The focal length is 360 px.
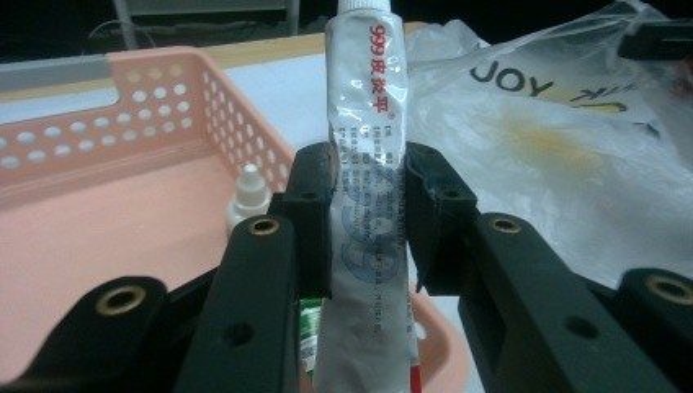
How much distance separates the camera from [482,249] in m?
0.07

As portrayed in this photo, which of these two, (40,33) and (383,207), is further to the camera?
(40,33)

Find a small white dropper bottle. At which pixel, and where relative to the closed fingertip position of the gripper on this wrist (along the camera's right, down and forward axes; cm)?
(249,187), offset (-5.8, -0.1, 8.7)

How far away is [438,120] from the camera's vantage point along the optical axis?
399 mm

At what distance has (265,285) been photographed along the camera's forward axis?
0.06 metres

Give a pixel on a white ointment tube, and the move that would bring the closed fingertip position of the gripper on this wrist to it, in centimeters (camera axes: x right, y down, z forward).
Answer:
(365, 99), offset (0.0, -1.9, -2.1)

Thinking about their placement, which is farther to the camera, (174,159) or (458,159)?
(458,159)

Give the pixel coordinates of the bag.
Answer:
[523, 81]

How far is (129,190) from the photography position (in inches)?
10.72

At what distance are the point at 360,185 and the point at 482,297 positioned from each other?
0.04 m

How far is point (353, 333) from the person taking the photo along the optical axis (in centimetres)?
9.2

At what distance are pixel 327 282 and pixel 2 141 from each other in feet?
0.91

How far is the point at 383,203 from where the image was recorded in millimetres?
97

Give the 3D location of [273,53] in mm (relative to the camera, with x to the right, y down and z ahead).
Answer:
(-98, -193, 475)

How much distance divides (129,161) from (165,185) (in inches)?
1.61

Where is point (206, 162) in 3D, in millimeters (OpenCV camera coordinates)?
(-121, -29, 305)

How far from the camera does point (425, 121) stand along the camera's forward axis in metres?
0.40

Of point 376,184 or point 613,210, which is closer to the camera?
point 376,184

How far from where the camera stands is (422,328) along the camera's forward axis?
16.0 cm

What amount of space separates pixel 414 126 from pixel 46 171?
327mm
